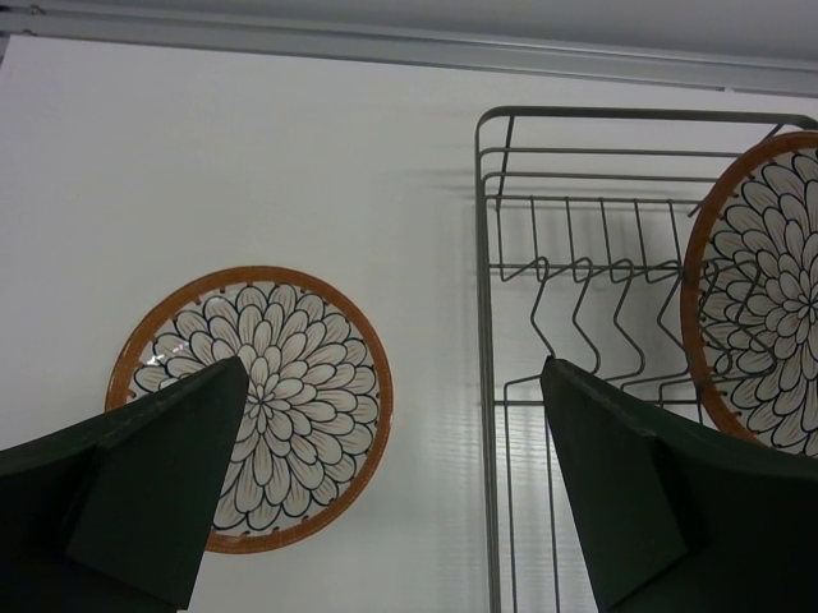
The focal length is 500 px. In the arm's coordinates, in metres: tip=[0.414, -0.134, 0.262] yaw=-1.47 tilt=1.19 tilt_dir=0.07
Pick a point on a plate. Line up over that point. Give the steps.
Plate: at (313, 433)
Where the gripper would land: (384, 428)
Gap right in the image ~ -0.053 m
Gap up in the image ~ -0.002 m
Image right, in the arm's axes = (cos(yaw), sin(yaw)) = (cos(-1.47), sin(-1.47)) = (0.101, -0.995)
Image up, in the arm's axes = (-sin(yaw), cos(yaw)) = (0.995, 0.101)
Move = gap right * image right + gap up * image up = -0.053 * (0.101, -0.995) + (-0.002) * (0.995, 0.101) = (-0.007, 0.053) m
Target = tip + move = (0.414, -0.134) + (-0.007, 0.053) = (0.407, -0.081) m
Length of the move = sqrt((-0.007)**2 + 0.053**2) = 0.053 m
Lined up to begin with (within 0.02 m)? 0.053 >= 0.02, so no
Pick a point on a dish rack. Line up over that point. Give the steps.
Dish rack: at (592, 192)
Where the gripper would land: (384, 428)
Gap right in the image ~ 0.186 m
Gap up in the image ~ 0.207 m
Image right, in the arm's axes = (cos(yaw), sin(yaw)) = (cos(-1.47), sin(-1.47)) = (0.101, -0.995)
Image up, in the arm's axes = (-sin(yaw), cos(yaw)) = (0.995, 0.101)
Move = gap right * image right + gap up * image up = 0.186 * (0.101, -0.995) + 0.207 * (0.995, 0.101) = (0.225, -0.164) m
Target = tip + move = (0.414, -0.134) + (0.225, -0.164) = (0.639, -0.298) m
Length of the move = sqrt(0.225**2 + (-0.164)**2) = 0.278 m
Lined up to begin with (within 0.02 m)? 0.278 >= 0.02, so no
